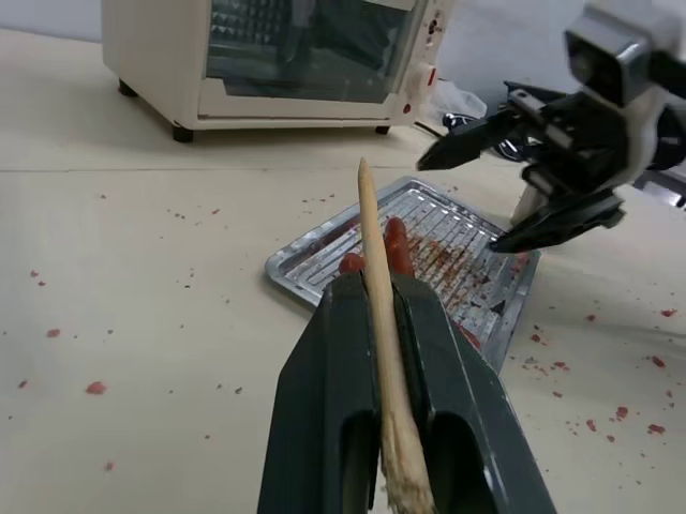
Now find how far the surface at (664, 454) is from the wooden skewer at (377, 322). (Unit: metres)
0.253 m
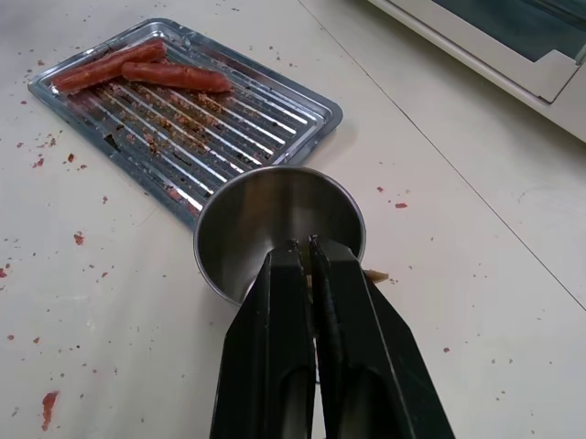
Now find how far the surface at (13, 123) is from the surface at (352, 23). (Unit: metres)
0.326 m
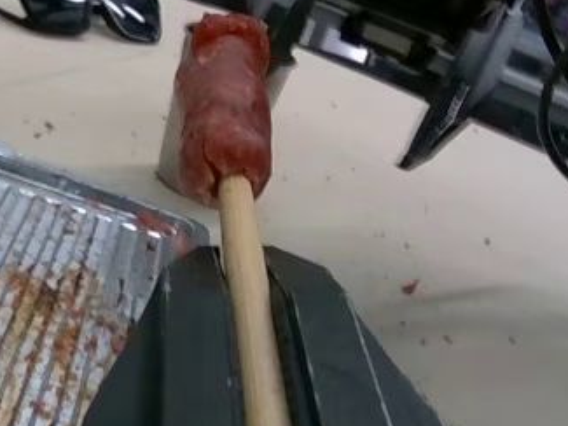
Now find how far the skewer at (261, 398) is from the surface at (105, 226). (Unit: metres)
0.268 m
